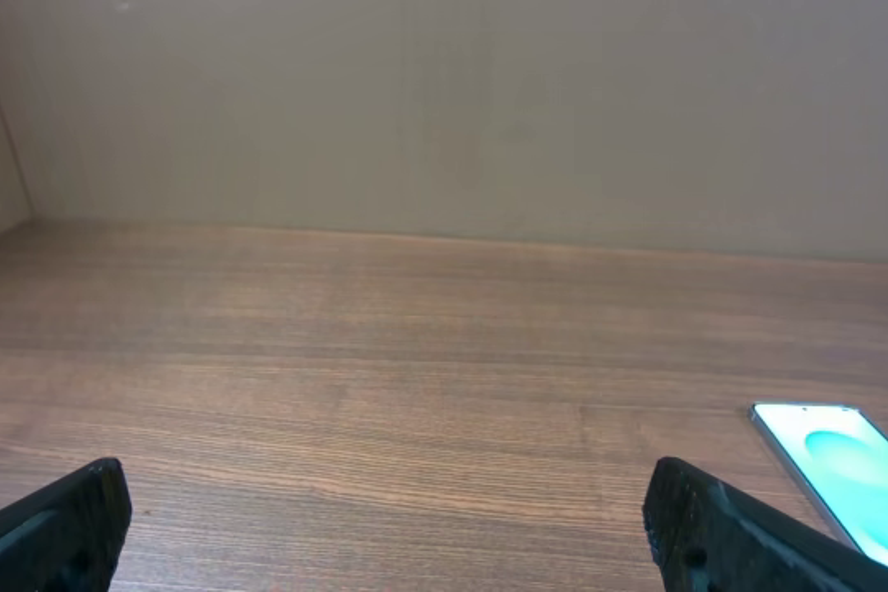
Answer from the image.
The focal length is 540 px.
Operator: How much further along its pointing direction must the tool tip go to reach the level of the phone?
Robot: Roughly 16 centimetres.
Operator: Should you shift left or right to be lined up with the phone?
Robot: Right.
